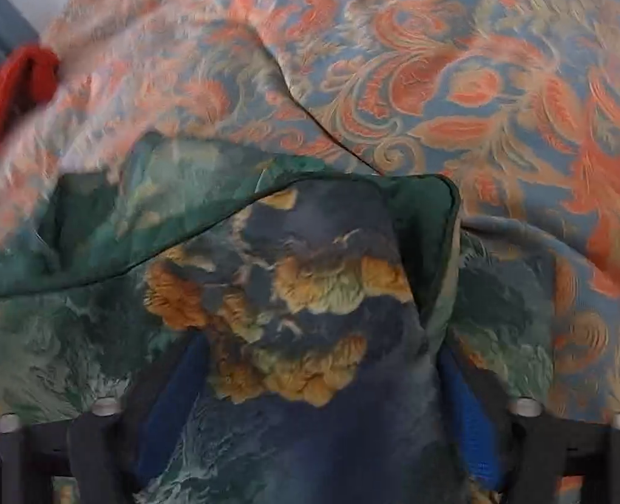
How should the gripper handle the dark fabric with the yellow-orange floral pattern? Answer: Grasp it gently, without pulling sharply.
Of the point at <502, 98> and the point at <410, 408>, which one is farther from the camera? Answer: The point at <502, 98>.
Check which of the point at <559, 383> and the point at <154, 400> is farther from the camera. Answer: The point at <559, 383>.
Which is the closer of the two, the point at <484, 418> or the point near <535, 66>? Answer: The point at <484, 418>.
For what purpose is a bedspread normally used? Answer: Covering a bed
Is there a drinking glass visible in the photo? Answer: No, there is not.
